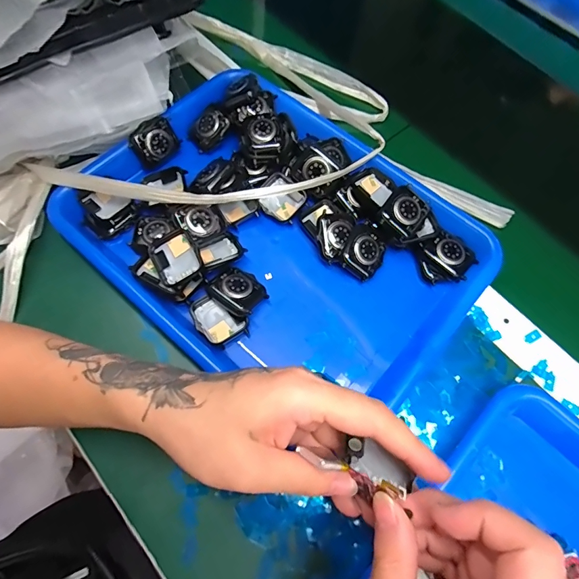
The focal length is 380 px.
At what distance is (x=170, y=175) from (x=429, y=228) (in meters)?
0.244

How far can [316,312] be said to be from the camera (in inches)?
12.91

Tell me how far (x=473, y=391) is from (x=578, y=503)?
3.98 inches

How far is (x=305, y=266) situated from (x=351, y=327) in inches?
2.68

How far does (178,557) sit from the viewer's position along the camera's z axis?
0.851 ft

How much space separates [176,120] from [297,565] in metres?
0.390

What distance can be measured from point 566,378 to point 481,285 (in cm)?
10.4

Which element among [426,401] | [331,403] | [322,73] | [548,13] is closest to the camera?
[331,403]

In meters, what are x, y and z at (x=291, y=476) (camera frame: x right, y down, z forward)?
(0.001, 0.094, 0.194)

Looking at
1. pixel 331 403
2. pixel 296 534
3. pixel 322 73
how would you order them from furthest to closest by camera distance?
pixel 322 73, pixel 296 534, pixel 331 403

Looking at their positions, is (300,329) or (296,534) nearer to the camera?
(296,534)

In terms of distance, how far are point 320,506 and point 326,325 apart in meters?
0.134

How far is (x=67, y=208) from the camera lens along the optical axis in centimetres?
33.8

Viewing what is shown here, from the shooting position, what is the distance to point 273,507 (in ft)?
0.898

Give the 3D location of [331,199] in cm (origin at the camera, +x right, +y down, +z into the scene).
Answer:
(3.8, -8.4, 35.5)

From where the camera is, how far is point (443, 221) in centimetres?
34.6

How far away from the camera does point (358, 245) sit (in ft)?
1.075

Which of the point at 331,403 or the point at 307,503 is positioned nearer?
the point at 331,403

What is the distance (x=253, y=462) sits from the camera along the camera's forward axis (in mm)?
187

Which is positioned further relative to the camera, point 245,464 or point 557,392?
point 557,392

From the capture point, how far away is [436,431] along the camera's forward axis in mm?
297

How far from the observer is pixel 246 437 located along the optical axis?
18.8 cm

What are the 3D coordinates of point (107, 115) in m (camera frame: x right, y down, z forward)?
(-0.159, -0.152, 0.335)
